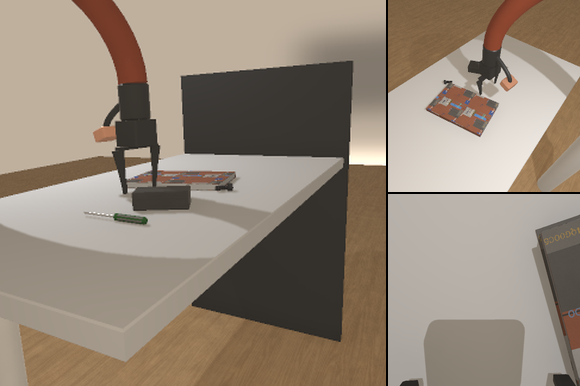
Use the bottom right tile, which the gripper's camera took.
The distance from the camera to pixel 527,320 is 118 millimeters.
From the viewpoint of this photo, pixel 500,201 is 98 millimeters away.
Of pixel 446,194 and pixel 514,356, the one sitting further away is pixel 514,356.
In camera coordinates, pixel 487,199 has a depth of 98 millimeters.
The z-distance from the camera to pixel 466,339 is 125 millimeters.
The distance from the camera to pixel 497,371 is 131 millimeters.
